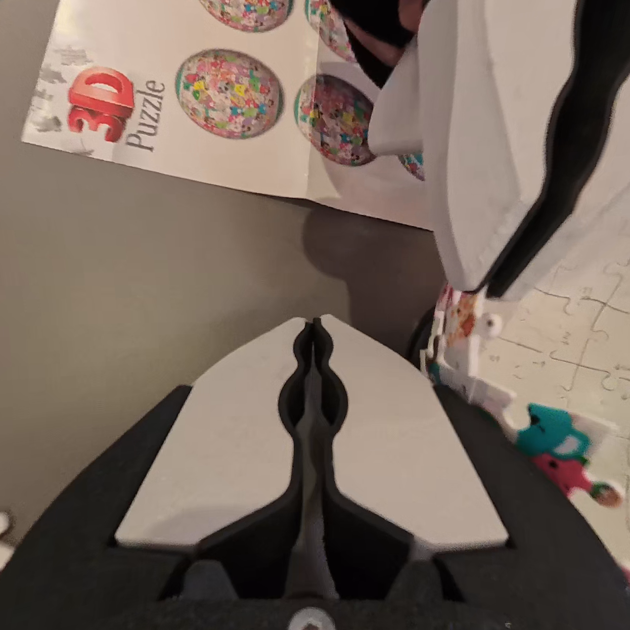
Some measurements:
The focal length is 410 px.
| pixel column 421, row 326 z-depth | 7.0in |
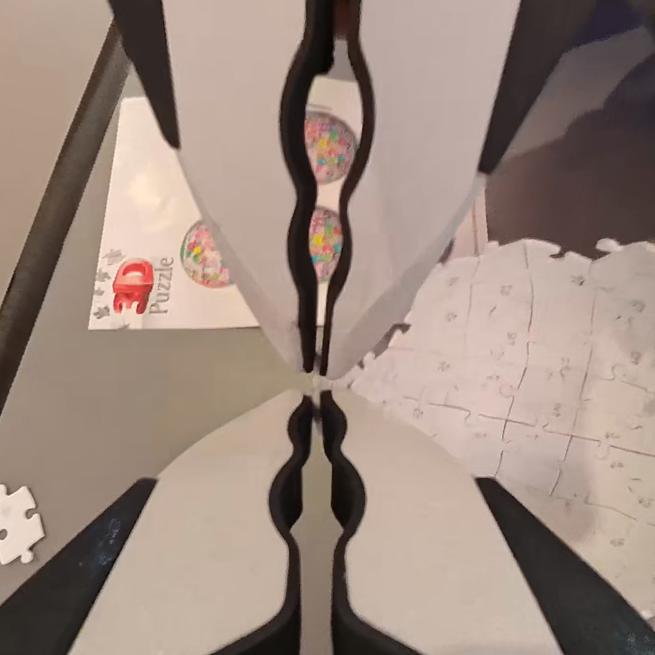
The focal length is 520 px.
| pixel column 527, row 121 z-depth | 12.2in |
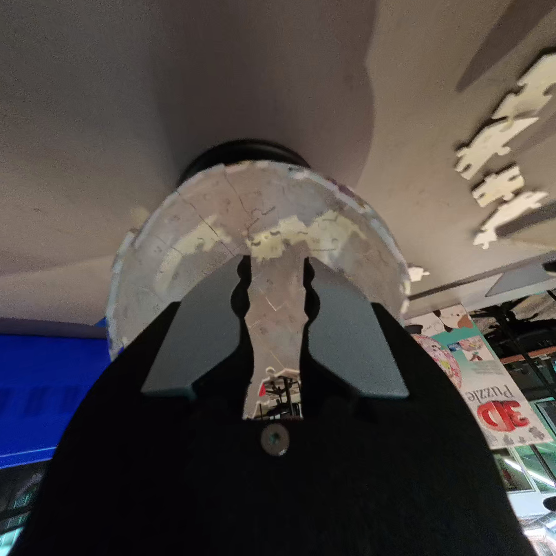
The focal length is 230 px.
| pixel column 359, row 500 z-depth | 1.6in |
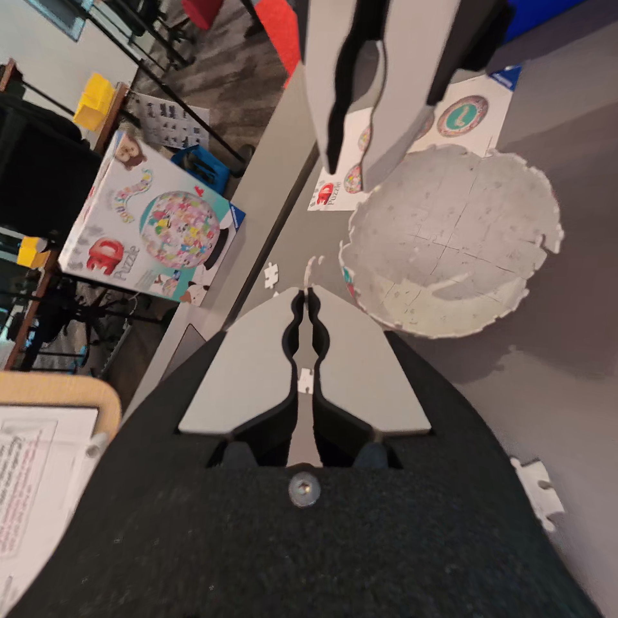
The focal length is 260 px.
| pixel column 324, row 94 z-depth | 5.5in |
